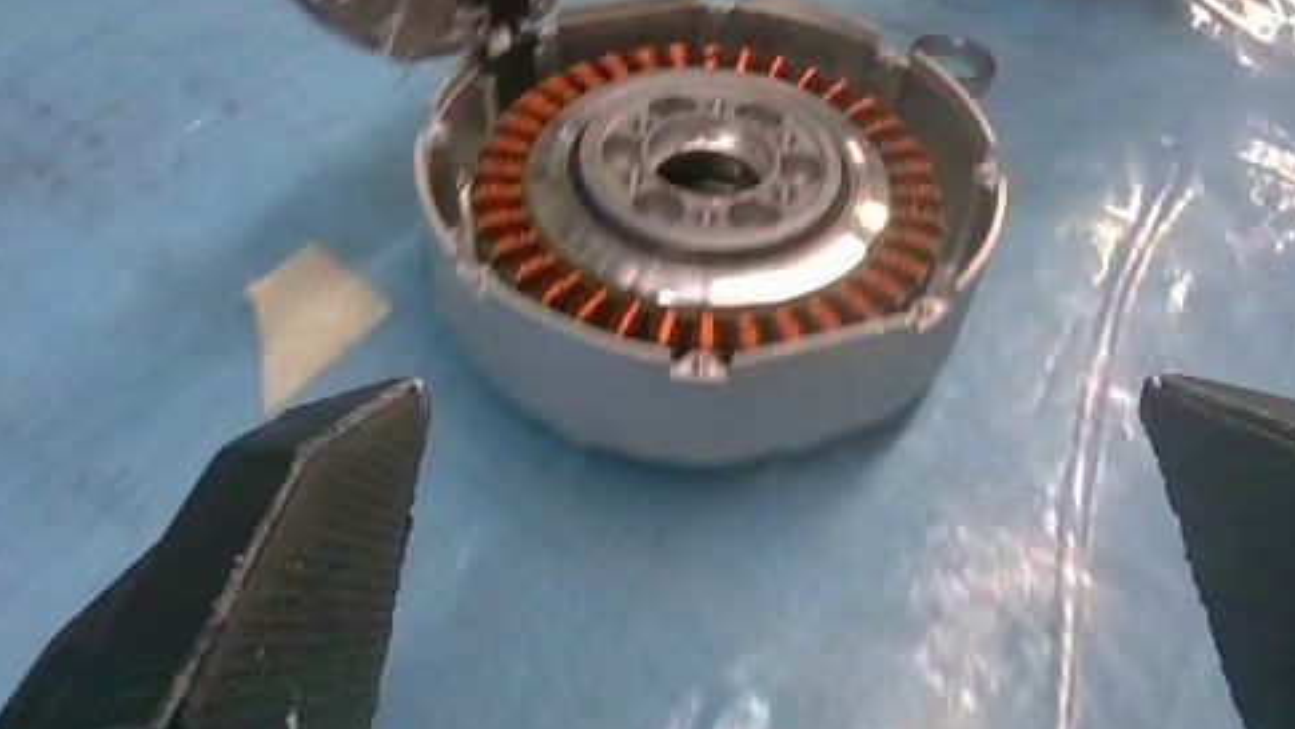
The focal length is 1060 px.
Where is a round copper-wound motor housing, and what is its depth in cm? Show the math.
Location: (714, 238)
Edges: (435, 257), (1004, 197)
Apparent size = √((1004 - 435)² + (257 - 197)²) = 572 px
Actual size ≈ 8.9 cm
Distance = focal length · actual size / apparent size = 1060 · 8.9 / 572 = 16.5 cm
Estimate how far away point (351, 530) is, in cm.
8.5
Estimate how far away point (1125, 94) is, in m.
0.248
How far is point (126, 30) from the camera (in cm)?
24.5
